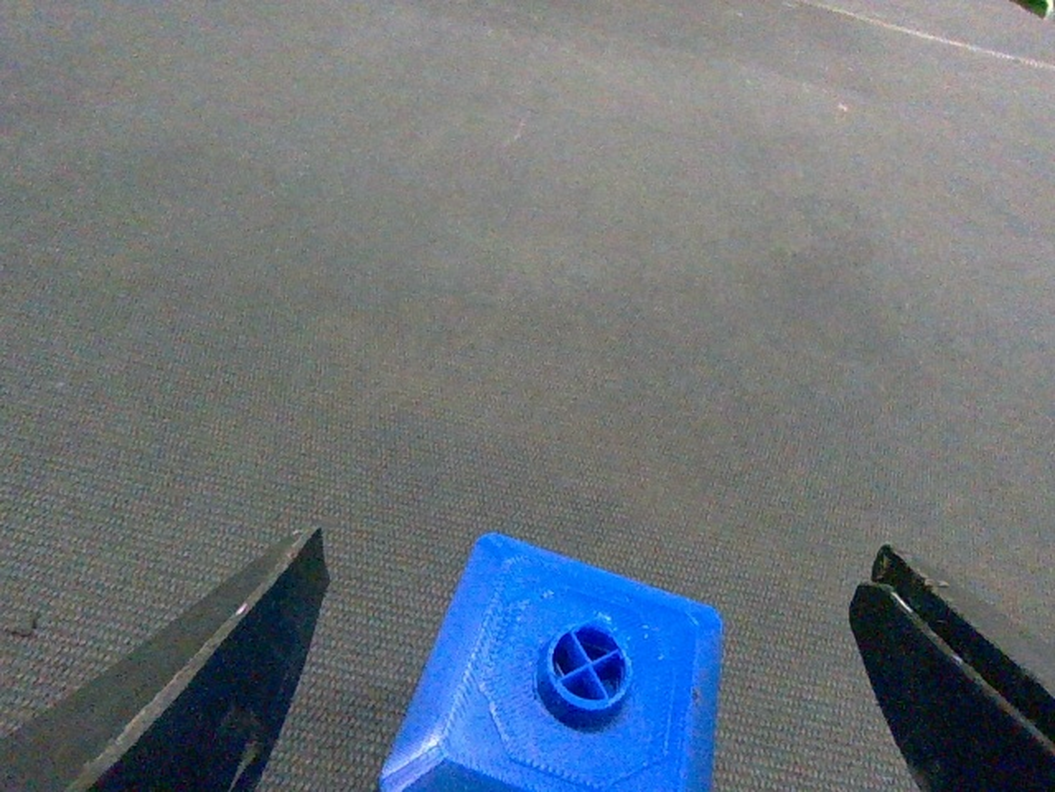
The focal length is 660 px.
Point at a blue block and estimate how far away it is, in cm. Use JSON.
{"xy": [569, 677], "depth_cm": 9.4}
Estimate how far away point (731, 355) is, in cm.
29.2
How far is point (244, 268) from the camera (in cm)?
27.4
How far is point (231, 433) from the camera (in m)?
0.209
